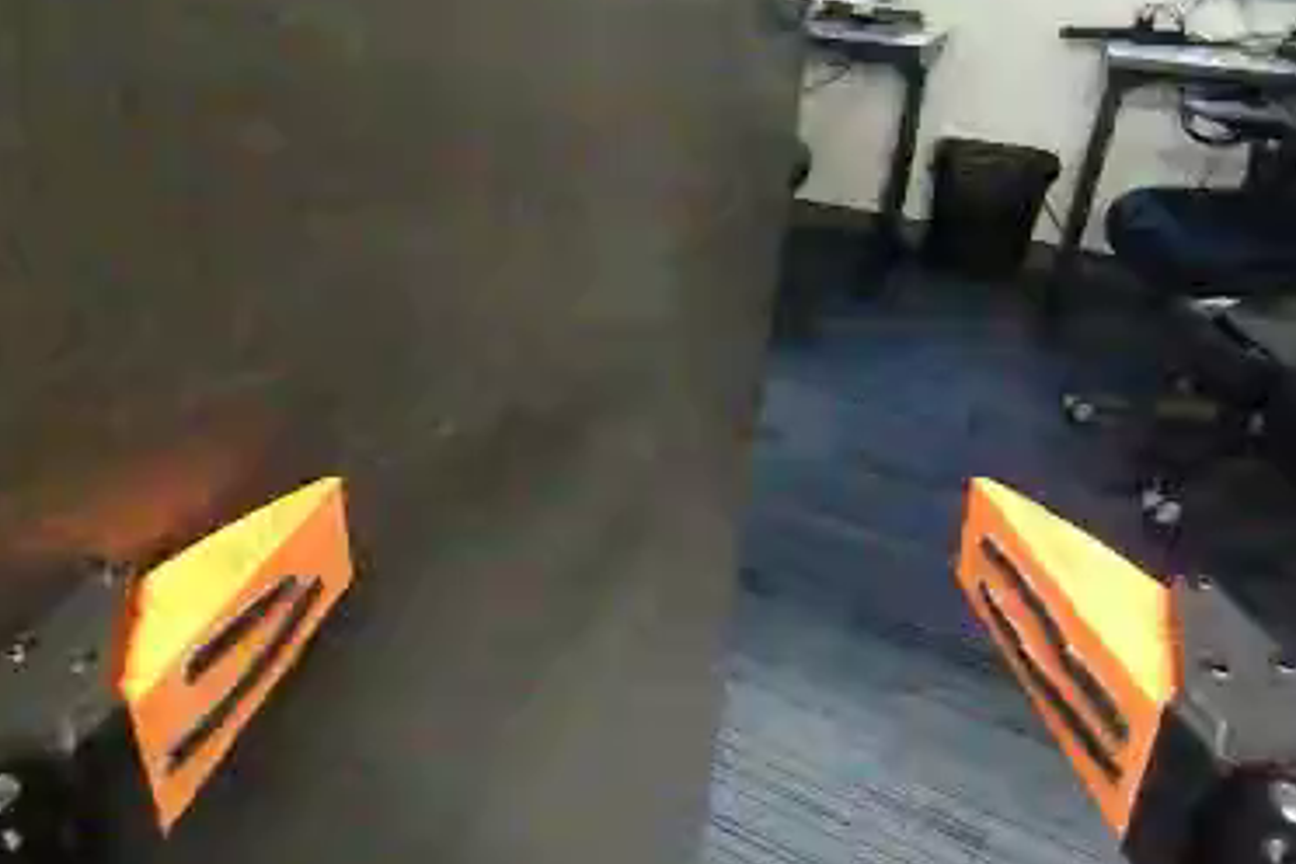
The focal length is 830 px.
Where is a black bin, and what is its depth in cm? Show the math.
Position in the image: (991, 186)
Edge pixels: (930, 202), (1037, 216)
Apparent size = √((1037 - 930)² + (216 - 202)²) = 108 px
Physical size ≈ 33.4 cm
Distance = focal length · physical size / apparent size = 830 · 33.4 / 108 = 256.7 cm
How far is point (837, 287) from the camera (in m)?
2.599
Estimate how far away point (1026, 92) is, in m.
2.720
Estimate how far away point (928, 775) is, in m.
1.110
